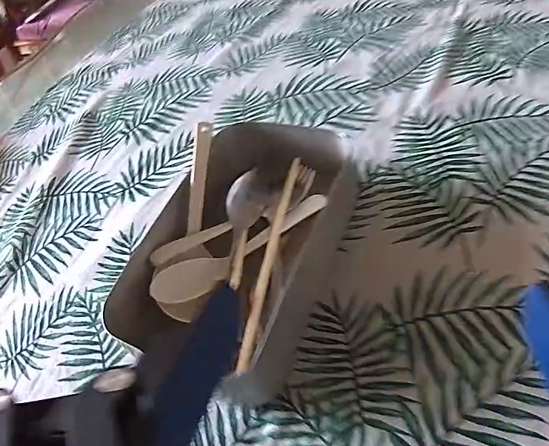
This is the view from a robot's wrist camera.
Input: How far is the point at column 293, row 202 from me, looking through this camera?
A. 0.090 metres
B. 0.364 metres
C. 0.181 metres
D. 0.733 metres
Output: B
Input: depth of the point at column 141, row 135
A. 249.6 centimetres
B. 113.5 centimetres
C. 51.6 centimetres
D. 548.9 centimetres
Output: C
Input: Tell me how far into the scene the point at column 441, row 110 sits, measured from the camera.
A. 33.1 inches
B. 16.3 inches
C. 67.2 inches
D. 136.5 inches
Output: B
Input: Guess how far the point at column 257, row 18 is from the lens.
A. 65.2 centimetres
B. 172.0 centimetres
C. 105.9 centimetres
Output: A
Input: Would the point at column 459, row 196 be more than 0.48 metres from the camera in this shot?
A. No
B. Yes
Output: A
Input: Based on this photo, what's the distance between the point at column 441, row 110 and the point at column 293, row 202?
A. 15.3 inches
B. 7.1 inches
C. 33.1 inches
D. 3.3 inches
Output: B
